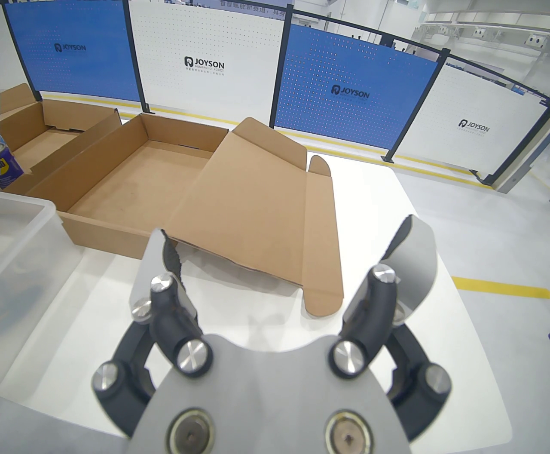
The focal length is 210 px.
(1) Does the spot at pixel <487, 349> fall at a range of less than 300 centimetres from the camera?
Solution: Yes
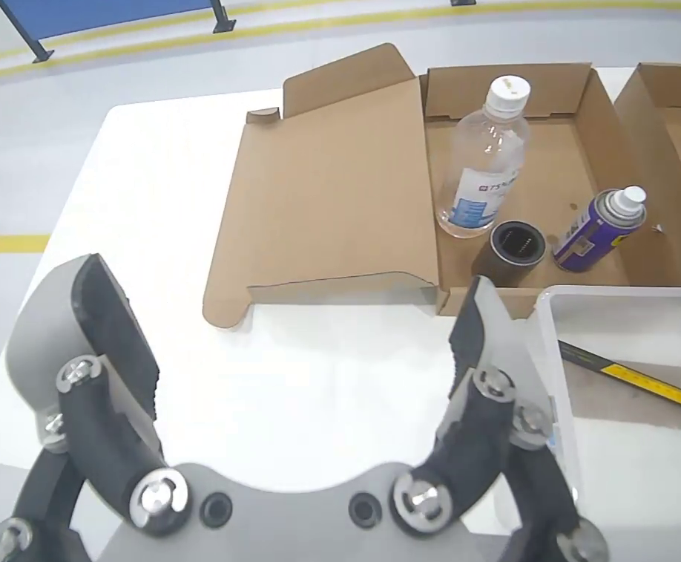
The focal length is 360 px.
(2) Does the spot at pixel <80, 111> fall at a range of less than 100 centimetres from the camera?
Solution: No
